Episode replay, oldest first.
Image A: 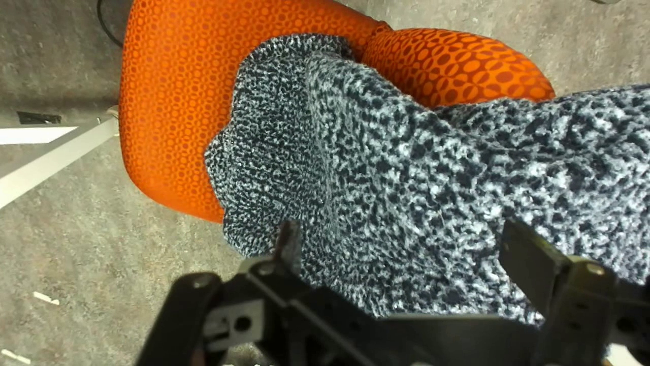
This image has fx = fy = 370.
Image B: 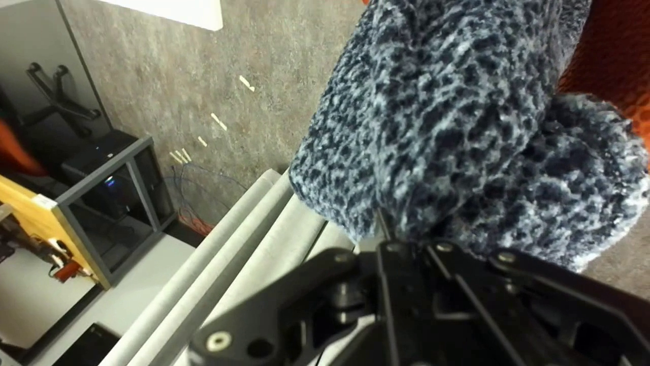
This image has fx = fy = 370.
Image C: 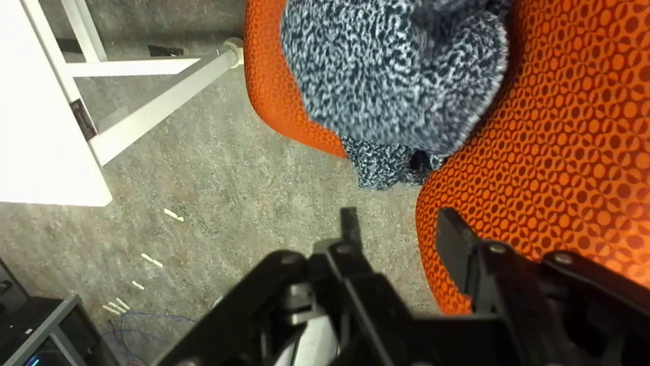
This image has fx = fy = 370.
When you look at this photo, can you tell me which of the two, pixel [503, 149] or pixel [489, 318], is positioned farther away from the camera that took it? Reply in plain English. It would be pixel [503, 149].
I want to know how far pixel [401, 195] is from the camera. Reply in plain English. 149.6 cm or so.
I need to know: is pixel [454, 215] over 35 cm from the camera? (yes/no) No.
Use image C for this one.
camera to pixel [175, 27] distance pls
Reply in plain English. The camera is 127.1 cm from pixel [175, 27].
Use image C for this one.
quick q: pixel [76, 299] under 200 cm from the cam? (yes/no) No.
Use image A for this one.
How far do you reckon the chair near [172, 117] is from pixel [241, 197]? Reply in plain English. Roughly 21.8 cm.
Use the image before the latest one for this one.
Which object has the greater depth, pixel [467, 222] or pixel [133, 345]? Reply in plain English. Probably pixel [133, 345].
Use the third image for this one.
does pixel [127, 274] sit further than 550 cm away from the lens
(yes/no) No.
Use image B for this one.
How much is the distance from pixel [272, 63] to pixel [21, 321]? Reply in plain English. My estimate is 290.5 cm.
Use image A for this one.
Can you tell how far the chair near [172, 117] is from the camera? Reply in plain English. Approximately 71.3 cm.
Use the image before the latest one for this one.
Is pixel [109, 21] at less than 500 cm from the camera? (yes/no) Yes.
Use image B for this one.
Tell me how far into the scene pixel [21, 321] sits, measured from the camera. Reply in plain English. About 291.9 cm from the camera.
